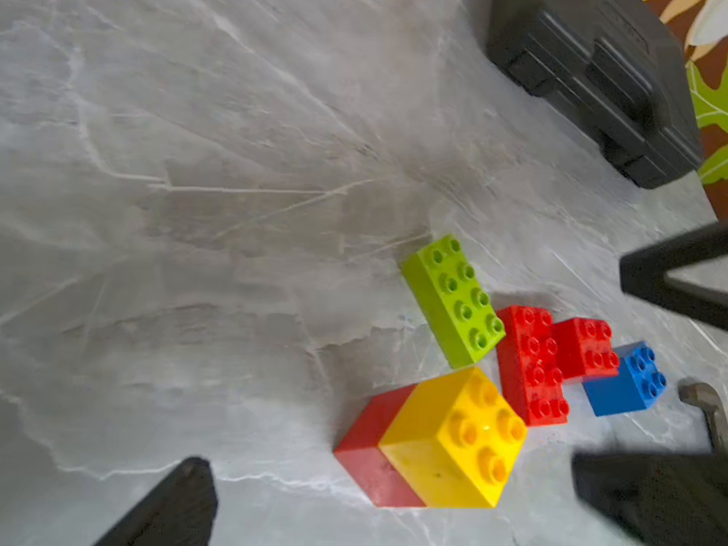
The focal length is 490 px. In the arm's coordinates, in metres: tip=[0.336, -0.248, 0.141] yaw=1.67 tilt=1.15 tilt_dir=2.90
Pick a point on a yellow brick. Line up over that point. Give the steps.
Yellow brick: pixel (454, 437)
Going straight down, the gripper lands at: (218, 513)
Gap right in the picture ≈ 0.049 m
Gap up in the picture ≈ 0.019 m
Picture right, in the arm's axes = (cos(yaw), sin(yaw)) = (cos(1.67), sin(1.67)) = (-0.099, 0.995)
Picture up, in the arm's axes = (-sin(yaw), cos(yaw)) = (-0.995, -0.099)
Move = gap right × picture right + gap up × picture up = 0.049 × (-0.099, 0.995) + 0.019 × (-0.995, -0.099) = (-0.024, 0.047) m
Goal = tip + move = (0.336, -0.248) + (-0.024, 0.047) = (0.312, -0.201) m
Distance to move = √((-0.024)² + 0.047²) = 0.053 m
Already lined up (within 0.02 m)? 0.053 ≥ 0.02, so no
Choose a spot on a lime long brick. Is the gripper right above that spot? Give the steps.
Lime long brick: pixel (468, 330)
Going straight down, the gripper lands at: (218, 513)
Gap right in the picture ≈ 0.109 m
Gap up in the picture ≈ 0.083 m
Picture right, in the arm's axes = (cos(yaw), sin(yaw)) = (cos(1.67), sin(1.67)) = (-0.099, 0.995)
Picture up, in the arm's axes = (-sin(yaw), cos(yaw)) = (-0.995, -0.099)
Move = gap right × picture right + gap up × picture up = 0.109 × (-0.099, 0.995) + 0.083 × (-0.995, -0.099) = (-0.093, 0.100) m
Goal = tip + move = (0.336, -0.248) + (-0.093, 0.100) = (0.243, -0.148) m
Distance to move = √((-0.093)² + 0.100²) = 0.137 m
Lined up (within 0.02 m)? 0.137 ≥ 0.02, so no
